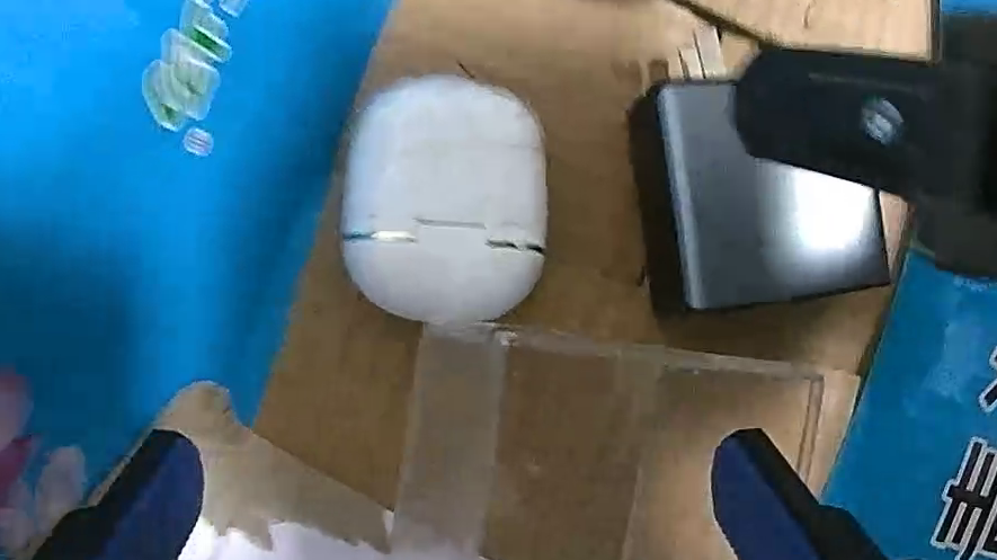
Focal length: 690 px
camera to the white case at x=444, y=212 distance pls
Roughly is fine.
6 inches.
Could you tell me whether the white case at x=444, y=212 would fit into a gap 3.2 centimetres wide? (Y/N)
N.
